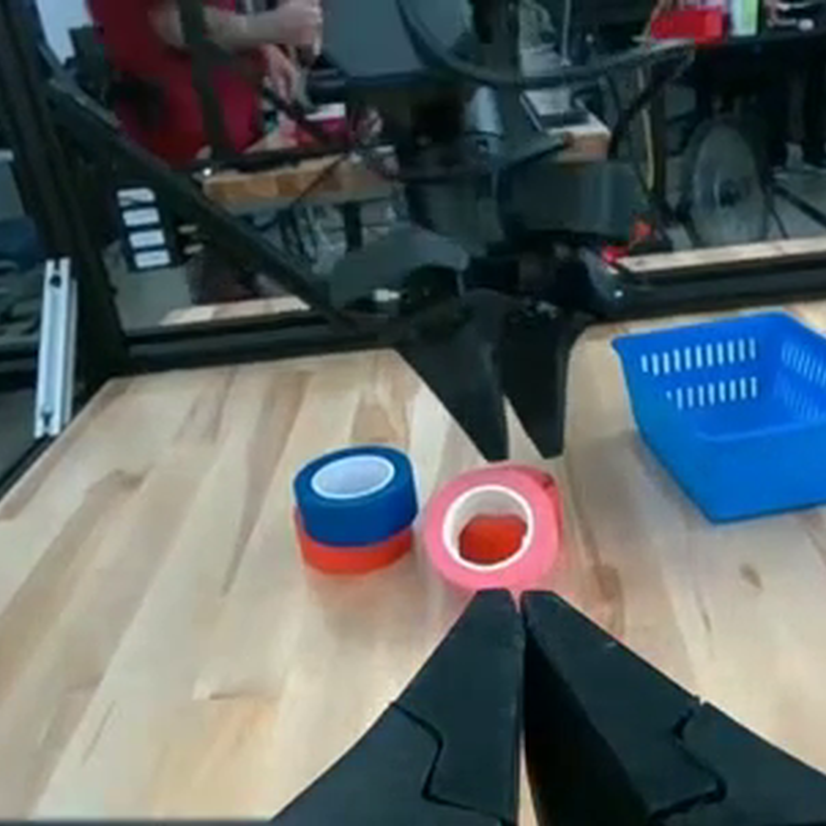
Operator: If a robot that mixes up left and right were told to grab the one on the right in this view, which of the pink tape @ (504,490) or the blue roll would it grab?
Robot: The blue roll
Operator: Suppose the blue roll and the pink tape switched positions. On which side of the blue roll would the pink tape then be, left or right?
Robot: Left
